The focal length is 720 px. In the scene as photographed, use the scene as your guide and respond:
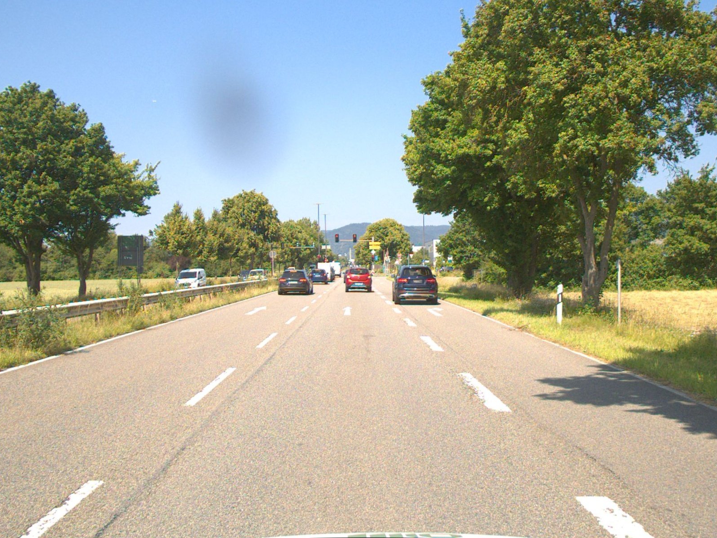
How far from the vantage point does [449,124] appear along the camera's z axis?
106 feet

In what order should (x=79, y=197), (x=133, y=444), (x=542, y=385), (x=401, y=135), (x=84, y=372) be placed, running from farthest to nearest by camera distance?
(x=79, y=197) > (x=401, y=135) > (x=84, y=372) > (x=542, y=385) > (x=133, y=444)

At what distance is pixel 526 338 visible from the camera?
16036 millimetres

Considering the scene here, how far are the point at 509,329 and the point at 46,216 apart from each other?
34.3 m

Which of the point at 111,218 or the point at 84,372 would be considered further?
the point at 111,218

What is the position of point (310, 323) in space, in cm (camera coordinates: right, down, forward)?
(-134, 145, 2015)

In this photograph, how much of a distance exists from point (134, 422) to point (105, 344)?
8.05 m

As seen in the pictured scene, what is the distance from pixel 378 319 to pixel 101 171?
31738 mm

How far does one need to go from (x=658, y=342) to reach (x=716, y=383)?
6.72 m

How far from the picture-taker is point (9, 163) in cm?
4267

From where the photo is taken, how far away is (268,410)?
7.88 metres

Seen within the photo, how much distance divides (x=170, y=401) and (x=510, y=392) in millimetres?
4098

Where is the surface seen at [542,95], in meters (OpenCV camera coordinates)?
(4.52, -4.05, 17.64)

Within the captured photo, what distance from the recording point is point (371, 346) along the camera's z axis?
14.5 meters

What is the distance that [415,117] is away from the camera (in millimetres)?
33868

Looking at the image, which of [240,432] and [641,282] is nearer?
[240,432]

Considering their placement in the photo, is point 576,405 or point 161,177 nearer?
point 576,405

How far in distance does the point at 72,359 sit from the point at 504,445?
27.9 ft

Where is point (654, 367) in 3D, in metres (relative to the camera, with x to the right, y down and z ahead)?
(4.37, 1.38, 10.64)

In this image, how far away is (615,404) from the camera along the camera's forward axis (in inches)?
323

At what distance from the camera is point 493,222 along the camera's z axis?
33.8 metres

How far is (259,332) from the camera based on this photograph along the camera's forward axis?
1726 centimetres

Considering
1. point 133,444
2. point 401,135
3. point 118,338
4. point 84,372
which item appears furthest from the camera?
point 401,135
